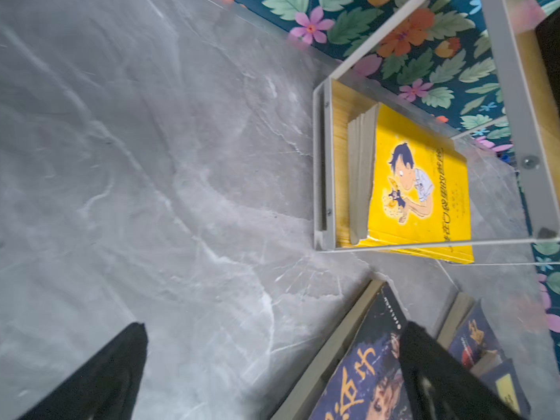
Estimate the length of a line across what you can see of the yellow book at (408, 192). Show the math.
True span ≈ 14.2 cm
Opposite edges: (404, 117), (411, 243)
Span in pixels = √((411 - 404)² + (243 - 117)²) = 126 px
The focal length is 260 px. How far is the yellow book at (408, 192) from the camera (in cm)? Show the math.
Distance = focal length × true span / span in pixels = 260 × 14.2 / 126 = 29.3 cm
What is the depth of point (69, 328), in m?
0.187
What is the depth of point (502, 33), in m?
0.170
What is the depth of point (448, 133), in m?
0.588
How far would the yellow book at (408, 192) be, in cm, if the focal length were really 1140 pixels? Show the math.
Distance = focal length × true span / span in pixels = 1140 × 14.2 / 126 = 128.5 cm
